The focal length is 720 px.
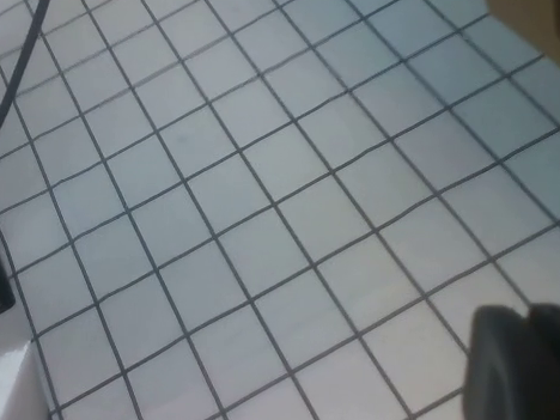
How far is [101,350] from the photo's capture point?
409mm

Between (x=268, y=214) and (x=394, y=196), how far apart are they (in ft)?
0.24

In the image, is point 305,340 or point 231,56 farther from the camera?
point 231,56

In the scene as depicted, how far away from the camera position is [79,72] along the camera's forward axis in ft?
1.76

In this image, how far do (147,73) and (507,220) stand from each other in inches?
10.65

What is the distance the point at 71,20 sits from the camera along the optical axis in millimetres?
570

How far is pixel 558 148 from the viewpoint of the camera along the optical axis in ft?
1.36

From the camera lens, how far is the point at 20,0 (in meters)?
0.60

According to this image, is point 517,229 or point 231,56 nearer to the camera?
point 517,229

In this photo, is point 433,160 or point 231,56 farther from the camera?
point 231,56

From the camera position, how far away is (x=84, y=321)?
0.42 meters

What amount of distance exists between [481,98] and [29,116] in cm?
31.4

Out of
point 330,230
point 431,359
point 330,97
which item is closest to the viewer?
point 431,359

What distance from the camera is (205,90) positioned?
19.64 inches

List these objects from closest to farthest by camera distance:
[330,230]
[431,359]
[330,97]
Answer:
1. [431,359]
2. [330,230]
3. [330,97]

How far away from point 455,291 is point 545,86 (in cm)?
14.4

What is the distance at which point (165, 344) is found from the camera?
0.40 m

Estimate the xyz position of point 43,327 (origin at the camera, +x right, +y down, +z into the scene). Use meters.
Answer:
(-0.141, 0.070, 0.425)

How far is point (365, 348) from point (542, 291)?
0.306 feet

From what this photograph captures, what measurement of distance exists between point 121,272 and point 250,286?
0.08m

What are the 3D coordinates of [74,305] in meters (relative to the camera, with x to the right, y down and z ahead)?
(-0.123, 0.058, 0.429)

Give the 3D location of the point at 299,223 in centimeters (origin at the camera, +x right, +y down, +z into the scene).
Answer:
(1.2, 0.8, 42.6)

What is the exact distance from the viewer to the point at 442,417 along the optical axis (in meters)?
0.35
